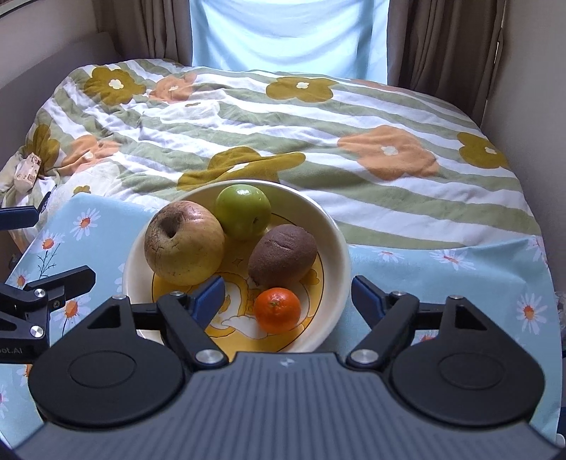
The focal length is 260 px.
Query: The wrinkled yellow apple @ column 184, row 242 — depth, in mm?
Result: 189 millimeters
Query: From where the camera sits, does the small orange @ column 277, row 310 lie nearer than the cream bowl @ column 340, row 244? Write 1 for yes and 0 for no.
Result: 1
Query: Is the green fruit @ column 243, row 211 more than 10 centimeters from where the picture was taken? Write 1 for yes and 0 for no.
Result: 1
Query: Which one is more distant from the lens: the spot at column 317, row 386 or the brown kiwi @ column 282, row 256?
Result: the brown kiwi @ column 282, row 256
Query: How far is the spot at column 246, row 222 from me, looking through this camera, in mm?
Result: 234 millimeters
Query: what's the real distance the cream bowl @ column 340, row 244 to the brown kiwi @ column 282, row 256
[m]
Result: 0.051 meters
